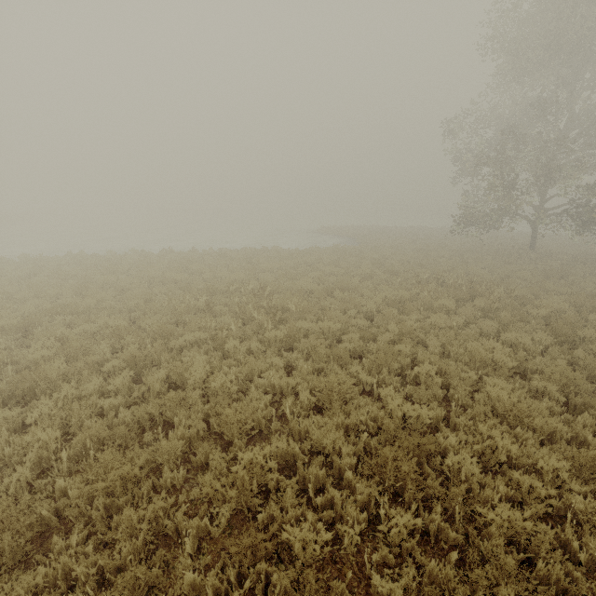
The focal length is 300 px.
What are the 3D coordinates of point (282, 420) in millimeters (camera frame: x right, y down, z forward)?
(-305, 2434, 5922)

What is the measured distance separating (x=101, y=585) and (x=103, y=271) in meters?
14.9

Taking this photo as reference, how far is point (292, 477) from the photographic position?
4.39 meters

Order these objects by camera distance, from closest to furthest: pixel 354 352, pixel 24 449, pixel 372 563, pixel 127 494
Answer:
1. pixel 372 563
2. pixel 127 494
3. pixel 24 449
4. pixel 354 352

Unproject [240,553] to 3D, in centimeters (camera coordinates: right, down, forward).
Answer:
(-67, 297, 346)

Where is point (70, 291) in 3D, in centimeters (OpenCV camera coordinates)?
(-933, -25, 1221)

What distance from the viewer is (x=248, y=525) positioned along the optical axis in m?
4.02

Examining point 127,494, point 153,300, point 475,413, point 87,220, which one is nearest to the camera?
point 127,494

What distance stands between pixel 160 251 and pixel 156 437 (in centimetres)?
1795

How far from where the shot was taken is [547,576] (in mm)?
3354

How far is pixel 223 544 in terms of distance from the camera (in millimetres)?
3803

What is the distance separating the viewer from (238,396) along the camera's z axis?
6492mm

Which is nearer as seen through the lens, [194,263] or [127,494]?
[127,494]

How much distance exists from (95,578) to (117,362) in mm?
4483

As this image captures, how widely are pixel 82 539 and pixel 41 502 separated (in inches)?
31.9

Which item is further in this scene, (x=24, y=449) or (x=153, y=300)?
(x=153, y=300)

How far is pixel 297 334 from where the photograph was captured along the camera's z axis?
8.74m

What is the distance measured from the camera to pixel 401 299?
12.0 metres

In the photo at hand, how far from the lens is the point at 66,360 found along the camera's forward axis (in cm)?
724

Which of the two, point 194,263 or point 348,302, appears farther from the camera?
point 194,263

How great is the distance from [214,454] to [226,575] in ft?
5.82

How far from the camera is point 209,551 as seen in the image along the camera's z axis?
12.2 ft
